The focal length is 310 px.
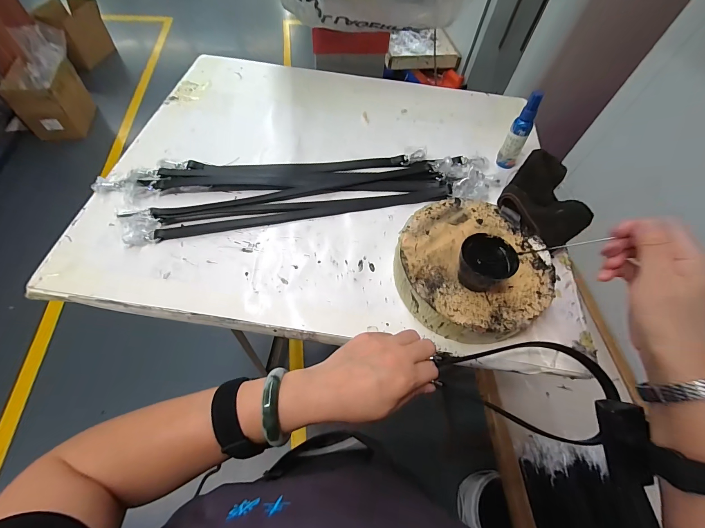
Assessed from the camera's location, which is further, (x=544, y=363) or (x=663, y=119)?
(x=663, y=119)

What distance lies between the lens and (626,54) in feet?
3.080

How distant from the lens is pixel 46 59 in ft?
5.457

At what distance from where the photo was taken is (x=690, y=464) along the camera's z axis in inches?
9.25

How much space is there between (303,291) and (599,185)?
95.9 centimetres

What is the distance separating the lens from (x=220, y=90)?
2.120ft

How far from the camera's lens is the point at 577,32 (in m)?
1.031

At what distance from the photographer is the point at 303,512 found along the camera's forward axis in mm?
196

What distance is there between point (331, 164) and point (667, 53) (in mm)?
851

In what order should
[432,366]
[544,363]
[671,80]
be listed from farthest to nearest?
[671,80] > [544,363] > [432,366]

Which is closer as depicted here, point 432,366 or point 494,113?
point 432,366

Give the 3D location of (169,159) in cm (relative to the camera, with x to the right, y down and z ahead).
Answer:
(-29.2, -16.7, 50.2)

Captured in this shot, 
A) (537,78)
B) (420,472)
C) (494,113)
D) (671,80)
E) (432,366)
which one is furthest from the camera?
(537,78)

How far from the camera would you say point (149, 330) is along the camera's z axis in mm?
1134

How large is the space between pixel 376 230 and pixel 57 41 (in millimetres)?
2264

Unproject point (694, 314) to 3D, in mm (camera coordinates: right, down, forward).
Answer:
(262, 38, 240)

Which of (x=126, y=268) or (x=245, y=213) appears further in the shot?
(x=245, y=213)

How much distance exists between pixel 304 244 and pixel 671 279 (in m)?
0.393

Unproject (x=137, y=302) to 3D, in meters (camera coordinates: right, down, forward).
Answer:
(-0.282, 0.051, 0.412)

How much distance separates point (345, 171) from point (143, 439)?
0.446 m

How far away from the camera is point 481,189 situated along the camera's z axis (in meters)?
0.521

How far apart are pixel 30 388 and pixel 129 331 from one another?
0.504m

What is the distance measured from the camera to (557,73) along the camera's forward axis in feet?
3.677
